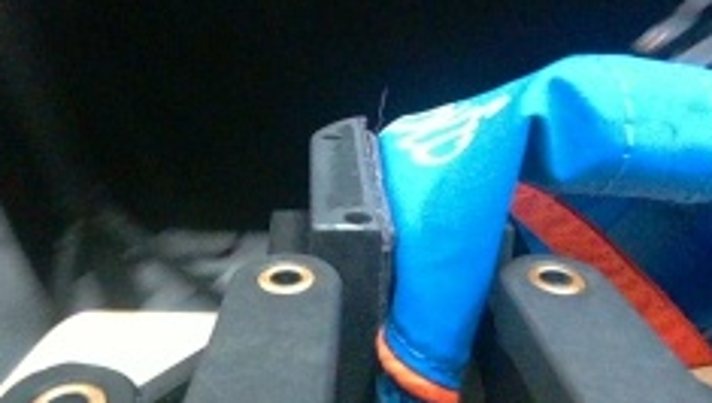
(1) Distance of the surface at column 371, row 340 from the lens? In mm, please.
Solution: It's 83 millimeters away.
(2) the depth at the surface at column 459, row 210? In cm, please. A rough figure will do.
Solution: Roughly 8 centimeters from the viewpoint.
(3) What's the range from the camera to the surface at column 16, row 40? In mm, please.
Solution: 1292 millimeters.
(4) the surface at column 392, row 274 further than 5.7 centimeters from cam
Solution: Yes.
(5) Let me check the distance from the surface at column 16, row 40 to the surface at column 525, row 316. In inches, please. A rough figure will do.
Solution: Around 57 inches.
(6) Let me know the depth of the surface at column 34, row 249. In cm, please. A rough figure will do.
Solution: It's 152 centimeters away.
